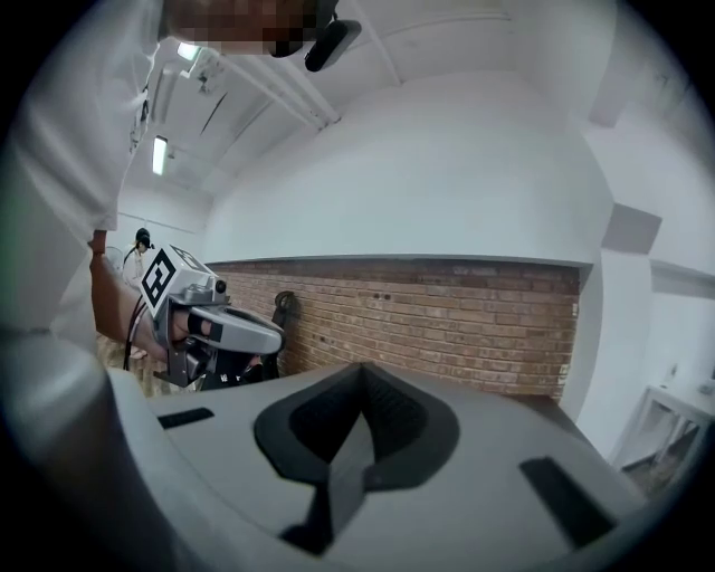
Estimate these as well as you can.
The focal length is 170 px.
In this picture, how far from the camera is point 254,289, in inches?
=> 69.0 in
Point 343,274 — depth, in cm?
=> 115.2 cm
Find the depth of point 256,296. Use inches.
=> 67.3 in
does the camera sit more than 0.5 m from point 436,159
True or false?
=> True
